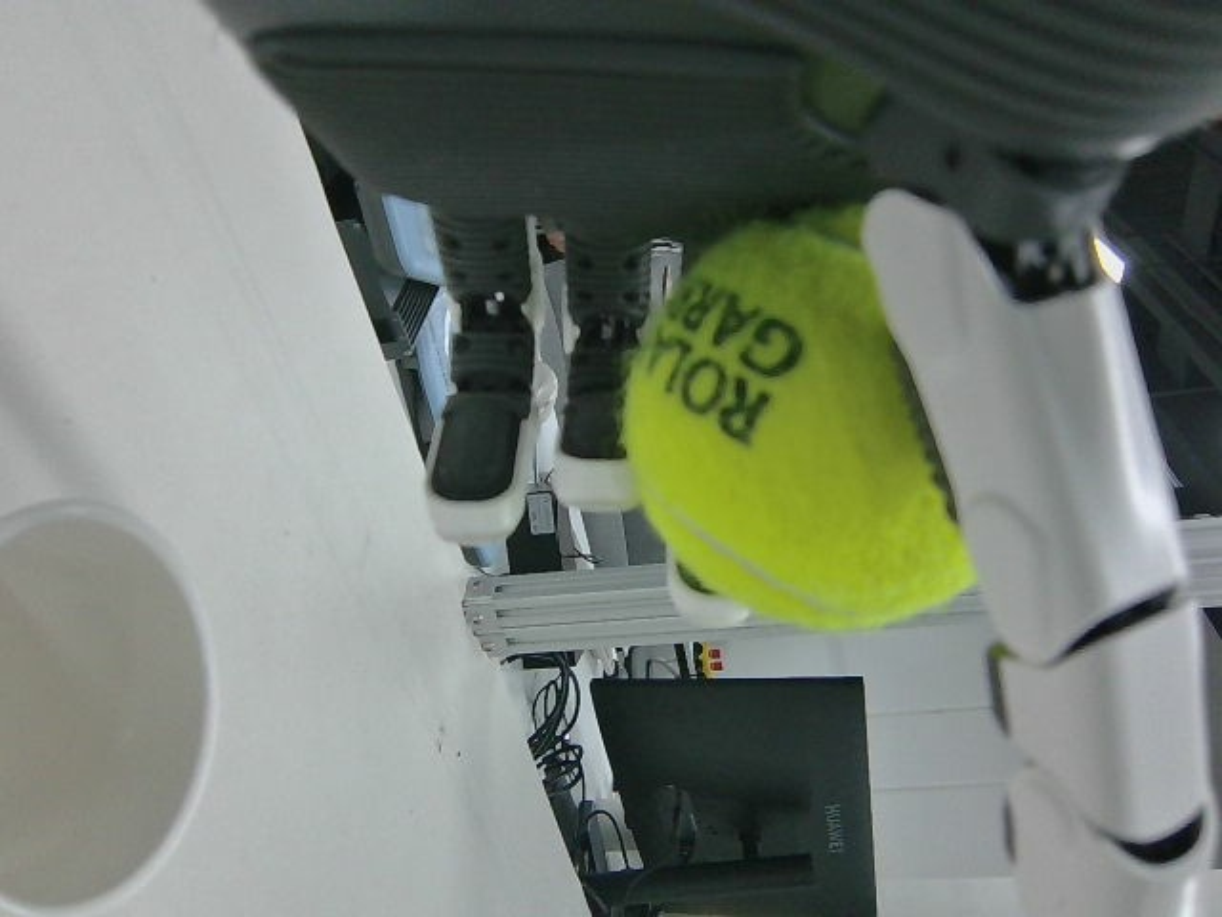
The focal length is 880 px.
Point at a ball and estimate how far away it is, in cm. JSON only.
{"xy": [793, 430], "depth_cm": 9.9}
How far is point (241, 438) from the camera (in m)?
0.42
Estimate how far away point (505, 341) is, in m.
0.18
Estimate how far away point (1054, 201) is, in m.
0.07
